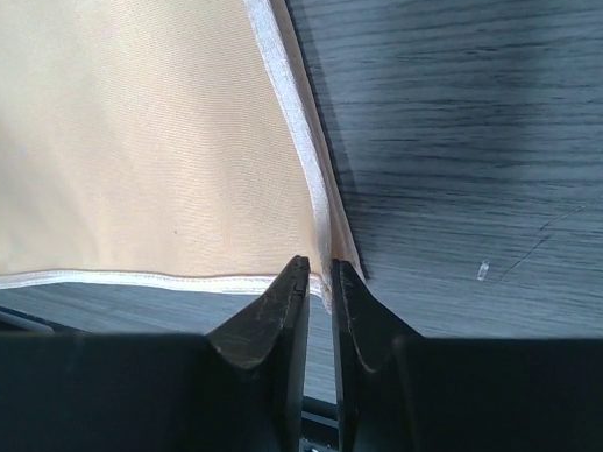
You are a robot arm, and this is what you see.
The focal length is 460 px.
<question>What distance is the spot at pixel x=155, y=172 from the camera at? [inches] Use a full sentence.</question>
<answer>The spot at pixel x=155, y=172 is at a depth of 7.2 in.</answer>
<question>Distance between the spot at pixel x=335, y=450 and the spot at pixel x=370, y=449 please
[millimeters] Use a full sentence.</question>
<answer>The distance separating the spot at pixel x=335, y=450 and the spot at pixel x=370, y=449 is roughly 212 mm.</answer>
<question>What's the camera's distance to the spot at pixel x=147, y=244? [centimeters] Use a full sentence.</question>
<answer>Relative to the camera, the spot at pixel x=147, y=244 sits at a depth of 21.3 cm.</answer>
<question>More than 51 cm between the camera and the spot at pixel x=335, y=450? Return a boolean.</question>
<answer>false</answer>
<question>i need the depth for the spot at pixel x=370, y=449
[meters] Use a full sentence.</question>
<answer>From the viewpoint of this photo, the spot at pixel x=370, y=449 is 0.060 m away.</answer>
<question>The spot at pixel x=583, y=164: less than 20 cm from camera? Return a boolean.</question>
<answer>true</answer>
